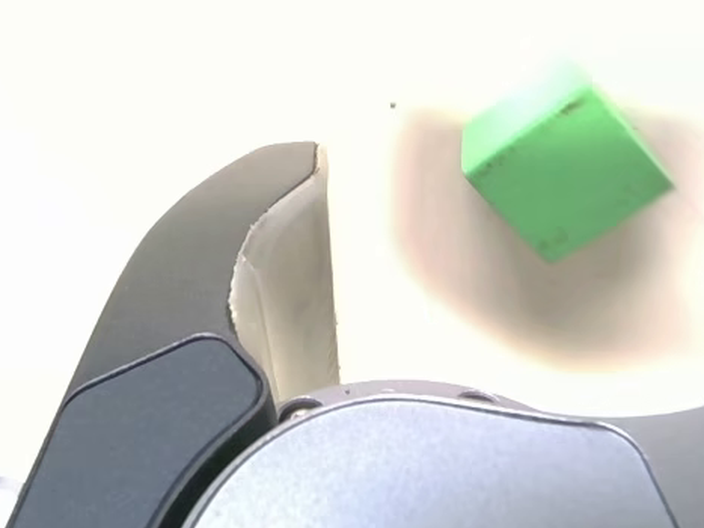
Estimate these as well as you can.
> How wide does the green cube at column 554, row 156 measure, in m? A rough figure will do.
0.04 meters
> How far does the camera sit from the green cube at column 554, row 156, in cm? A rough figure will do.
16 centimeters
